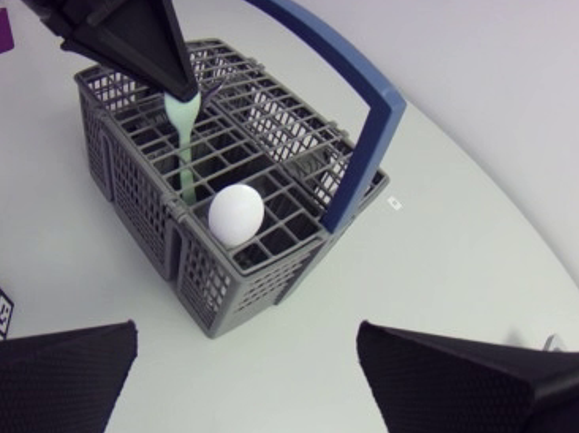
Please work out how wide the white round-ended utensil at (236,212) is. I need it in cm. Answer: 2.8cm.
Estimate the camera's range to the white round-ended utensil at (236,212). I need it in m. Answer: 0.173m.
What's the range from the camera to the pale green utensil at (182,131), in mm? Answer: 210mm.
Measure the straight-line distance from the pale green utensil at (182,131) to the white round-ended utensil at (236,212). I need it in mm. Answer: 73mm.
